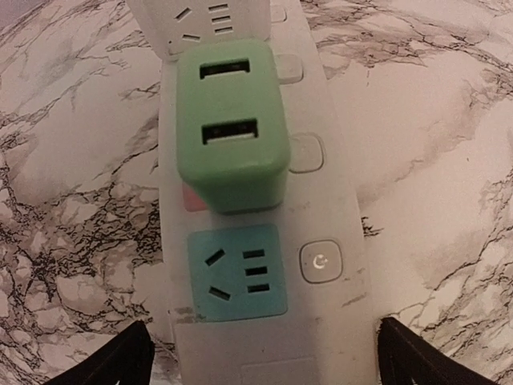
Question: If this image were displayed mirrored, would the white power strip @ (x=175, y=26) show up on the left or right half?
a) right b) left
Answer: a

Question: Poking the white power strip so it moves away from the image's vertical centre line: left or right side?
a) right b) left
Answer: a

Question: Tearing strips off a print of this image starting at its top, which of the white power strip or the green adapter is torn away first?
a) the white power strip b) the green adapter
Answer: a

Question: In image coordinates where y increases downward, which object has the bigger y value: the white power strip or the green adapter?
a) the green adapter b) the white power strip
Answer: a

